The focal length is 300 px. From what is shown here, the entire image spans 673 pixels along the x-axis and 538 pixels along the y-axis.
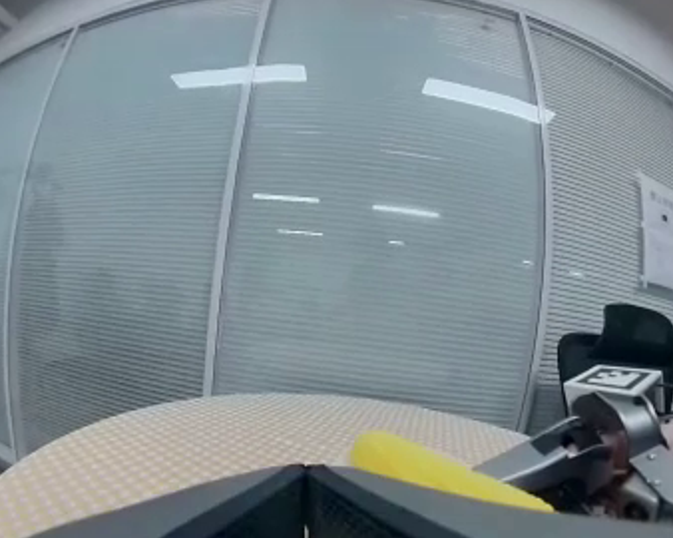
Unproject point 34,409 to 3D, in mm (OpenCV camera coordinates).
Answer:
(-1344, 581, 849)

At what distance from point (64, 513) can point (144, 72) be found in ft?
4.982

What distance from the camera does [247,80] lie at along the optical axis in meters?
1.043

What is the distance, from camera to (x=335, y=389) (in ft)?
2.982

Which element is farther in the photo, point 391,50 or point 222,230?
point 391,50

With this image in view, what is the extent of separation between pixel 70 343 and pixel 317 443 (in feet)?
3.637

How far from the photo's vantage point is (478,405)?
0.907 meters

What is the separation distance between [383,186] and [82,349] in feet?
4.183

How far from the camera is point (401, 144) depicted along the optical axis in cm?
101.7

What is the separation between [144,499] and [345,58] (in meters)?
1.369

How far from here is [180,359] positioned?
0.907m

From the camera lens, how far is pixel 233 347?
0.921 m

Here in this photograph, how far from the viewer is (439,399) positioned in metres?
0.909

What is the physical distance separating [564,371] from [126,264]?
4.934 feet

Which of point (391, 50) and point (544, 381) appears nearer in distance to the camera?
point (544, 381)

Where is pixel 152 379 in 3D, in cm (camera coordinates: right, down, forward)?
(-65.3, 38.1, 89.3)

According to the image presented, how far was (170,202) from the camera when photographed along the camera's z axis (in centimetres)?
97.8

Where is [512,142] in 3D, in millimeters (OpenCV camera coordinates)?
(644, -473, 1029)

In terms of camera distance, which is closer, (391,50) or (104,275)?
(104,275)

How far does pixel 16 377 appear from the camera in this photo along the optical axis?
0.863 m

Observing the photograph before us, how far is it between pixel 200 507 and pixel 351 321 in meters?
0.887
